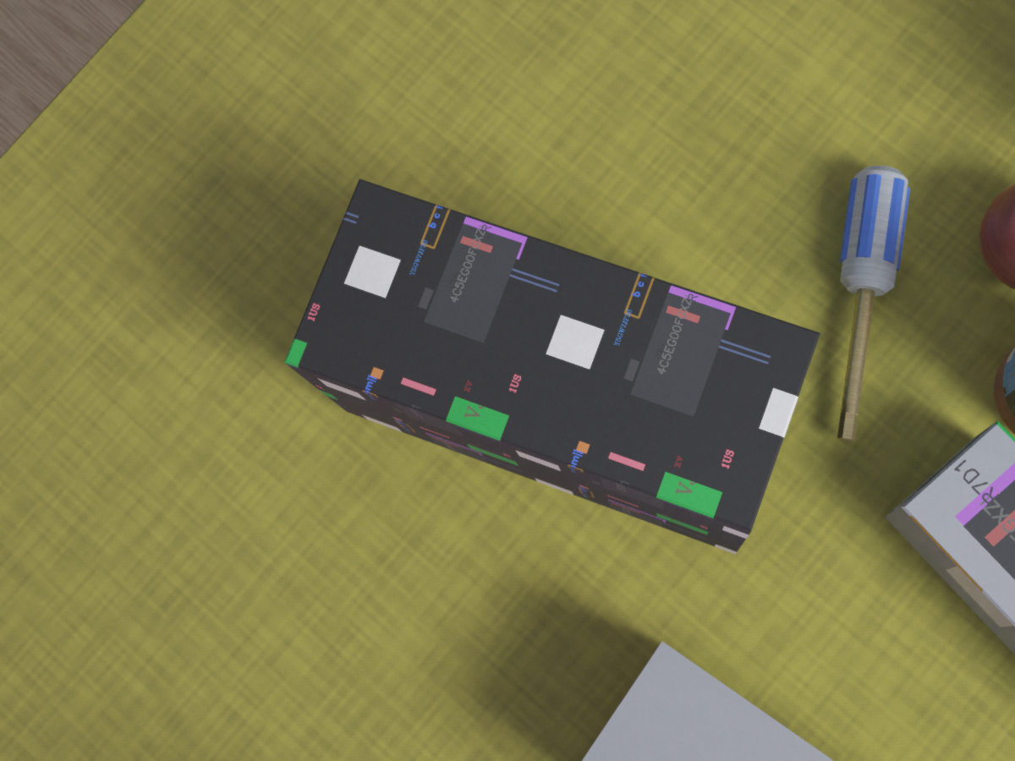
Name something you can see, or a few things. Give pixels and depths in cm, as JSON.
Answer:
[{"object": "box", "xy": [553, 364], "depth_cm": 44.5}]

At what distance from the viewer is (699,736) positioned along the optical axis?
0.457 metres

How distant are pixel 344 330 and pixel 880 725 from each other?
24.0 cm

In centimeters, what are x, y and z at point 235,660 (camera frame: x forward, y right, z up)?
(53.3, -10.4, -10.7)

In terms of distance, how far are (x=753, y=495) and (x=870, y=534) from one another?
4.19 inches

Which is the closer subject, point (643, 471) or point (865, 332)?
point (643, 471)

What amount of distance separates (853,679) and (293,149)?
0.991 ft

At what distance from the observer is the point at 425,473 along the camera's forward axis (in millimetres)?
539

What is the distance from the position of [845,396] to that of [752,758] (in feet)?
0.457

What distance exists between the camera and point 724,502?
0.431m

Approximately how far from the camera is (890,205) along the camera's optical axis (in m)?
0.520

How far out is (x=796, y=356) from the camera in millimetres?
437

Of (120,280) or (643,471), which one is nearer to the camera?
(643,471)

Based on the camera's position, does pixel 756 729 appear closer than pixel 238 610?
Yes

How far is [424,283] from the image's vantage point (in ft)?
1.494

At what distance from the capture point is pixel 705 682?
460 millimetres

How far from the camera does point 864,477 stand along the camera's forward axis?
1.709ft

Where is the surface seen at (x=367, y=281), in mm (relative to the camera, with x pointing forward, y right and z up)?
(457, -46, 32)
